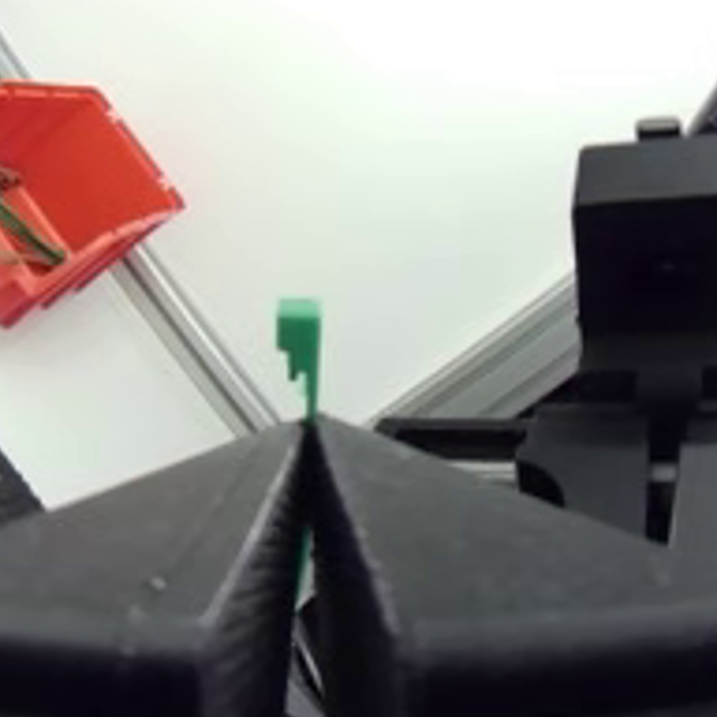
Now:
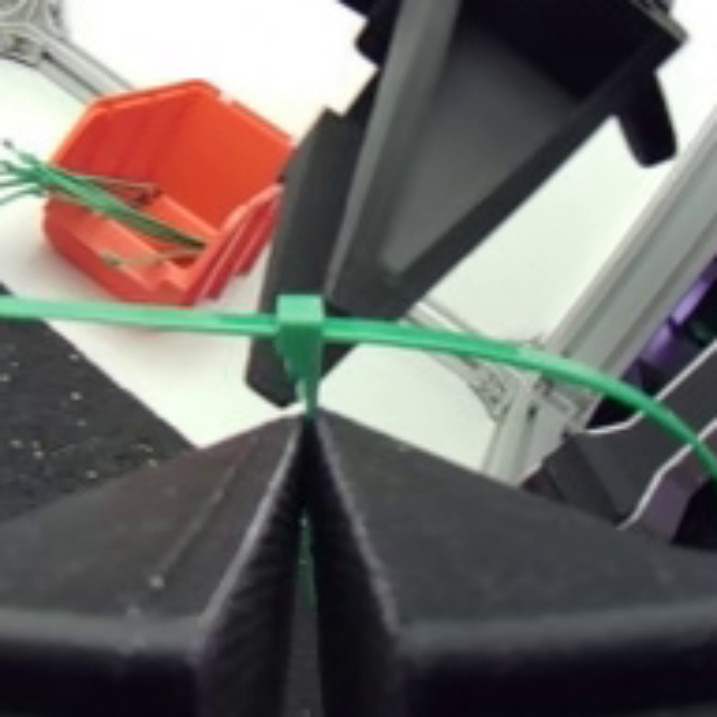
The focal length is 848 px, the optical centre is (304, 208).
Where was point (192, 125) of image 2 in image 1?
[72, 130]
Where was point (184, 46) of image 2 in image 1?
[86, 48]
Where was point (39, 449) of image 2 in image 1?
out of view
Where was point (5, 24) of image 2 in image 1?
out of view
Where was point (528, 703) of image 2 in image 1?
on the gripper
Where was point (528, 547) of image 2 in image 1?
on the gripper
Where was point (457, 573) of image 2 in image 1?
on the gripper
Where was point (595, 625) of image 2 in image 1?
on the gripper
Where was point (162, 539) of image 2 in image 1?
on the gripper
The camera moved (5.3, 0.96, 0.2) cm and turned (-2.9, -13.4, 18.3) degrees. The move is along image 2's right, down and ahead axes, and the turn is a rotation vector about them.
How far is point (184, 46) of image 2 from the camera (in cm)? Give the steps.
Same point in image 1: (86, 48)
Lens distortion: too large to triangulate
Depth: about 91.8 cm
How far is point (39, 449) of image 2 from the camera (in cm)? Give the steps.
Same point in image 1: out of view, so can't triangulate
Depth: about 45.1 cm
